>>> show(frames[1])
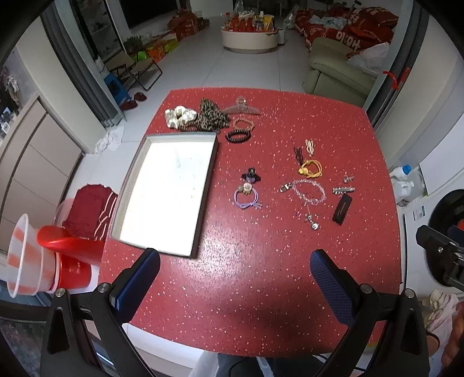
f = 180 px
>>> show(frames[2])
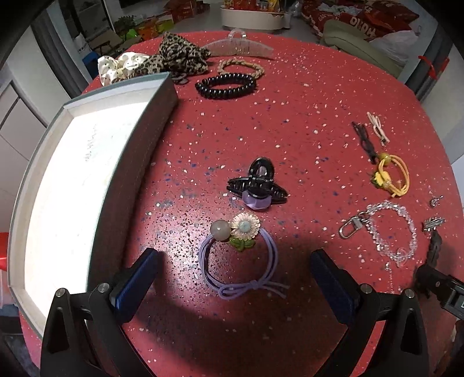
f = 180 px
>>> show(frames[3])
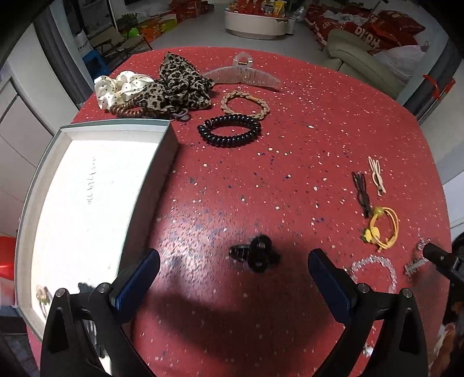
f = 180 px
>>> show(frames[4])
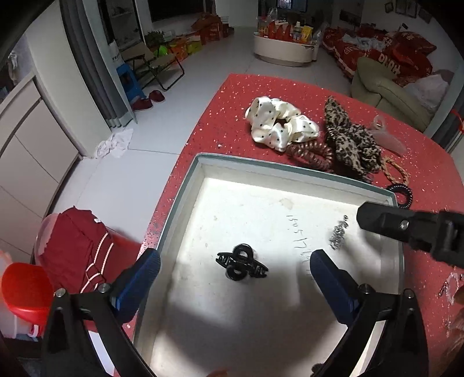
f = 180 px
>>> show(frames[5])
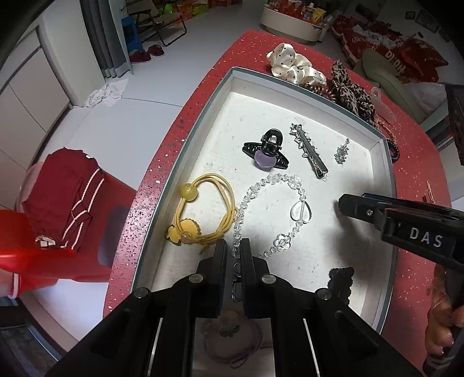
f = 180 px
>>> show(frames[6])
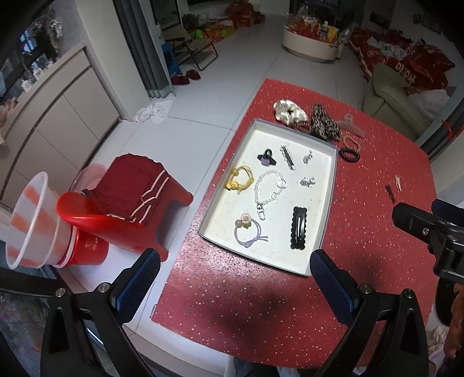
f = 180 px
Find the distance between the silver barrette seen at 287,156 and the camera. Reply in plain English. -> It's about 0.372 m away.
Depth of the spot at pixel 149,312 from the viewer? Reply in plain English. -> 0.752 m or so.
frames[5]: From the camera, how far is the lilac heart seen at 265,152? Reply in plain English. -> The depth is 0.139 m.
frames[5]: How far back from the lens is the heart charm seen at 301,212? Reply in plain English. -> It's about 0.146 m away.
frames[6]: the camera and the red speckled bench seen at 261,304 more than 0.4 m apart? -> No.
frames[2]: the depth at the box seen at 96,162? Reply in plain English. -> Roughly 0.138 m.
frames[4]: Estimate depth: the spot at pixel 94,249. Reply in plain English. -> The depth is 0.379 m.
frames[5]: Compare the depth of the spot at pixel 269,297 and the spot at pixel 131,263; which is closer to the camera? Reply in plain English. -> The spot at pixel 269,297 is the nearer one.
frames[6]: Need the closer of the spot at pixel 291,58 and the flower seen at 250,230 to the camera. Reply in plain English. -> Should be the flower seen at 250,230.
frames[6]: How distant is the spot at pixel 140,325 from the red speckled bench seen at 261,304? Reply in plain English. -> Around 0.897 m, point to point.
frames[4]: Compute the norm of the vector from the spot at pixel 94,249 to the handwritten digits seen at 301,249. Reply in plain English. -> ~0.525 m
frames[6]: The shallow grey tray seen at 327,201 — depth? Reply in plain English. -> Close to 0.322 m.
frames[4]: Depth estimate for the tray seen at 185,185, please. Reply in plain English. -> Depth: 0.150 m.
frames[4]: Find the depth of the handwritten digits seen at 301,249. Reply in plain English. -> 0.144 m from the camera.
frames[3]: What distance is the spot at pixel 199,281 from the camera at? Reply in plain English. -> 0.132 m, roughly.
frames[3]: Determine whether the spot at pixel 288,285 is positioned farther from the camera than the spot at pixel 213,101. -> No.
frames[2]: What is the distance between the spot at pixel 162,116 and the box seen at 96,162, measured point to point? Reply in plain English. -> I get 0.083 m.
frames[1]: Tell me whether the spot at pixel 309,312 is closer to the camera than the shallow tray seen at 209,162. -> Yes.
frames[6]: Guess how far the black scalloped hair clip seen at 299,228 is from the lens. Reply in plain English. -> Approximately 0.317 m.
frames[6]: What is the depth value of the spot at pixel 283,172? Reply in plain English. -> Around 0.367 m.
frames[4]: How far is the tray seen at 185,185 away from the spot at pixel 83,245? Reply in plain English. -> They're about 0.498 m apart.
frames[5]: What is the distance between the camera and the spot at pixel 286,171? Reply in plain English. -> It's roughly 0.156 m from the lens.
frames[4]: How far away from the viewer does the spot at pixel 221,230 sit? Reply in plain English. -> That's 0.157 m.
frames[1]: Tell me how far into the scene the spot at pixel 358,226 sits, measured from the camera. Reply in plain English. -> I'd say 0.339 m.
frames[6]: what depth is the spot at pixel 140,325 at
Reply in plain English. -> Its depth is about 0.713 m.
